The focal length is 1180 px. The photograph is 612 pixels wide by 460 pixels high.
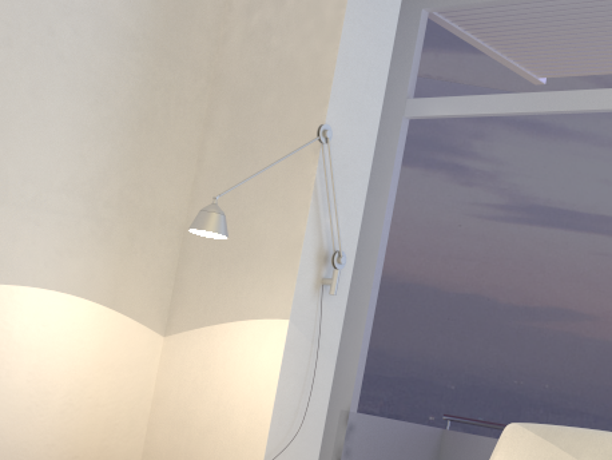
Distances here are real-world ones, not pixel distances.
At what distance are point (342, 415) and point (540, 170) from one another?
4503mm

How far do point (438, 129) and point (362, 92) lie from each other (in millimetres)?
6436

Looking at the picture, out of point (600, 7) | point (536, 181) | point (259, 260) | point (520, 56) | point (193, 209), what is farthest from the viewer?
point (536, 181)

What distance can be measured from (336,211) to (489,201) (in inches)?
262

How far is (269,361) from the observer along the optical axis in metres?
4.83

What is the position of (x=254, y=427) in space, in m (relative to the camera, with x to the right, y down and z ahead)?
(-0.21, 0.81, 4.81)

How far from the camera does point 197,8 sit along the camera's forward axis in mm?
5343

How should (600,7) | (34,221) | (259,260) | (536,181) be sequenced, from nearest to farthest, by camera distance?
(34,221) → (259,260) → (600,7) → (536,181)

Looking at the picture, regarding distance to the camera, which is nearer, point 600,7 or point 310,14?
point 310,14

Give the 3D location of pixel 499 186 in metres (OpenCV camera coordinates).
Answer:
(1.79, -0.39, 11.39)

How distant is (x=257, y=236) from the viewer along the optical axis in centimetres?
504

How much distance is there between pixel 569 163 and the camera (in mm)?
11431

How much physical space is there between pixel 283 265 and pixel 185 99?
938mm

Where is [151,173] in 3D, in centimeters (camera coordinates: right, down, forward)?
(-67, -25, 517)

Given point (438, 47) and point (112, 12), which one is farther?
point (438, 47)

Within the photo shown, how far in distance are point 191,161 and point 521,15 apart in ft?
11.3

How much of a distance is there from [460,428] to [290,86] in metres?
6.61

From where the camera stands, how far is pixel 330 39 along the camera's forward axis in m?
5.02

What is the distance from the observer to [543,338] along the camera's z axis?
11.2 metres

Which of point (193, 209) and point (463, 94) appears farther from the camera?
point (463, 94)

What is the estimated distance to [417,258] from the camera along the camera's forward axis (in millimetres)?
11285

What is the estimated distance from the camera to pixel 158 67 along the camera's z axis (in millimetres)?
5180

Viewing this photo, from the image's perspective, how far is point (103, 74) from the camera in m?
4.95
